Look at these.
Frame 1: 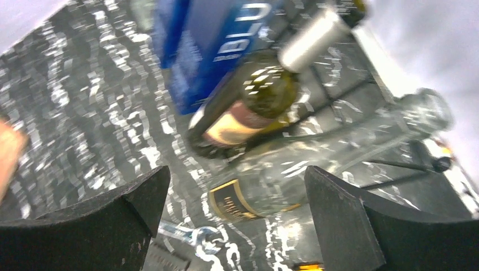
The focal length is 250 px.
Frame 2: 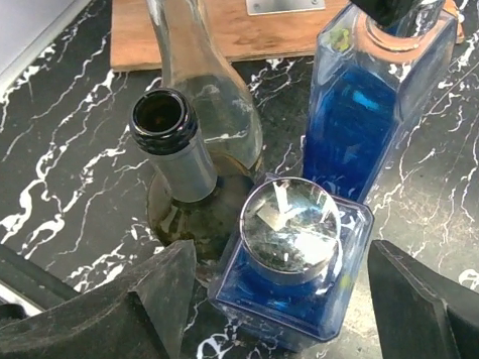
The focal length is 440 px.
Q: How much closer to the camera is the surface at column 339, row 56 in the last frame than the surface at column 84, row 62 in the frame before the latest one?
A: 288mm
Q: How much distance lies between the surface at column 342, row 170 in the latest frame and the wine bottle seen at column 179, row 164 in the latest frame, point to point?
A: 143mm
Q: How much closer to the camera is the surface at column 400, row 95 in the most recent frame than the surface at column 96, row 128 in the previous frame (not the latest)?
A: 276mm
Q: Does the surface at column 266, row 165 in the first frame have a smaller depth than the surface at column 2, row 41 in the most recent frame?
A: Yes
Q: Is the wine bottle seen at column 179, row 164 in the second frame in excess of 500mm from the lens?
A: No
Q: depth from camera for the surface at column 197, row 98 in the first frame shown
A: 364mm
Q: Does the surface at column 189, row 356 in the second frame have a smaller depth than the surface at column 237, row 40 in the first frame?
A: No
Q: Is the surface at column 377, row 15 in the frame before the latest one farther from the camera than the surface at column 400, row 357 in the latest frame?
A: Yes
